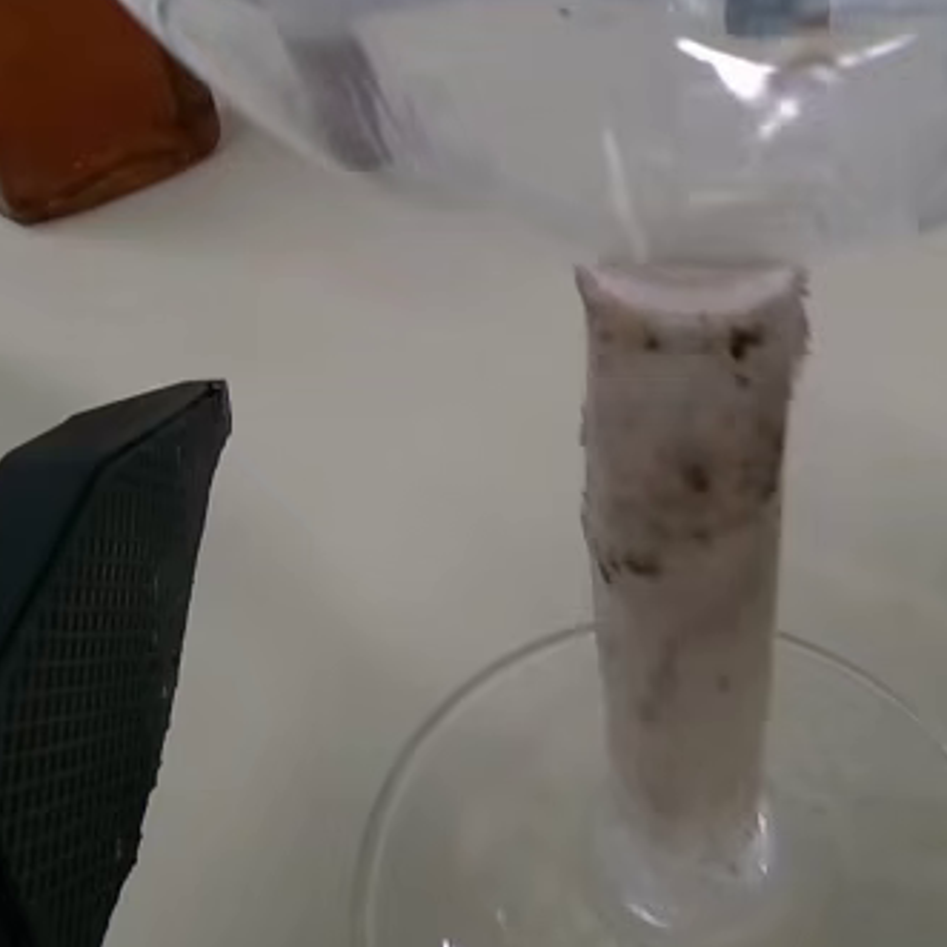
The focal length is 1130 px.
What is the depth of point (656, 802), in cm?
10.5
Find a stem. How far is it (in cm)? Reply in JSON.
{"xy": [693, 344], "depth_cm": 7.6}
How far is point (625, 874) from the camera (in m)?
0.117
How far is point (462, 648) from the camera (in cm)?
13.7
